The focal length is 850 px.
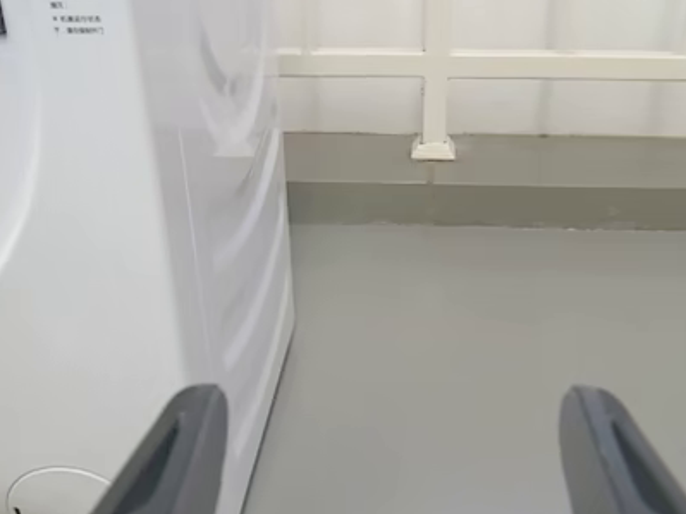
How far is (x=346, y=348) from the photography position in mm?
1009

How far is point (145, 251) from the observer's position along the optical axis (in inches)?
21.00

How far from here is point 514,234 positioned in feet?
4.18

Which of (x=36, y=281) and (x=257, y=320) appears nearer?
(x=36, y=281)

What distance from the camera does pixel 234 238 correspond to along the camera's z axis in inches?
27.18

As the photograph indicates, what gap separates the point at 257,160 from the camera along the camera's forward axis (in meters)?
0.78

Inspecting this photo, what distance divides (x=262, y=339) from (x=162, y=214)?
1.035ft

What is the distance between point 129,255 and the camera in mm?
535

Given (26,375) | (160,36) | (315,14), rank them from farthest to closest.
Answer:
1. (315,14)
2. (26,375)
3. (160,36)

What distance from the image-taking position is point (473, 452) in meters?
0.83

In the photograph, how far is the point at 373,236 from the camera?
4.240 feet

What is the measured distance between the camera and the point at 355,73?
125.6 centimetres

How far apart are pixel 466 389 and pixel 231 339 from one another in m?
0.33

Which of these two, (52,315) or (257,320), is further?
(257,320)

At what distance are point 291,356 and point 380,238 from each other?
1.124ft

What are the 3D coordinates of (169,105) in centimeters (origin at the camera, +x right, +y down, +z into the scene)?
(-10.7, -9.2, 52.9)

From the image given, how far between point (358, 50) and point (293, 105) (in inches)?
9.11

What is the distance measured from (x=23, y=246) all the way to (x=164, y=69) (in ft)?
0.47

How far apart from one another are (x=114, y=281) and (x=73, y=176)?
73mm

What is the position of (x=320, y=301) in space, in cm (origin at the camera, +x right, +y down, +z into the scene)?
(-2.9, 6.1, 111.5)

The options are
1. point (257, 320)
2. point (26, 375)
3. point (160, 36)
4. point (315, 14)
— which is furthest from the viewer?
point (315, 14)

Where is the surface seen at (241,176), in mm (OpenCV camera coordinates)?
(-83, -65, 705)
